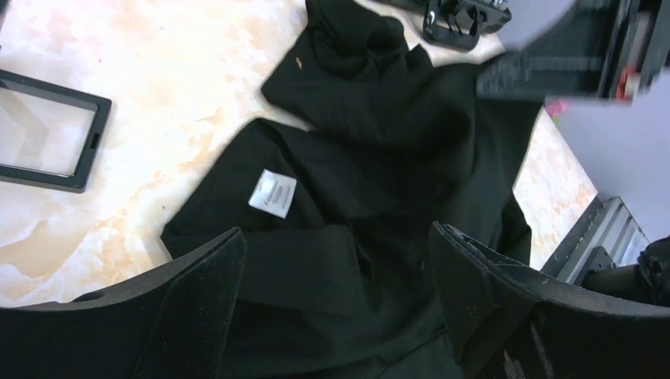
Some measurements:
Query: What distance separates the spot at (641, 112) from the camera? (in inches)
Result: 24.3 inches
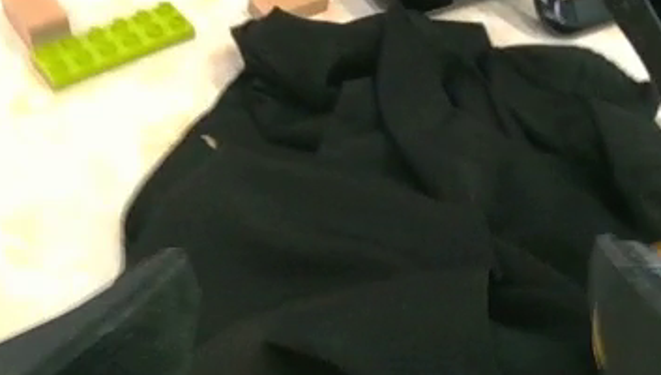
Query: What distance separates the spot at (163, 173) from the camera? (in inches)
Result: 17.7 inches
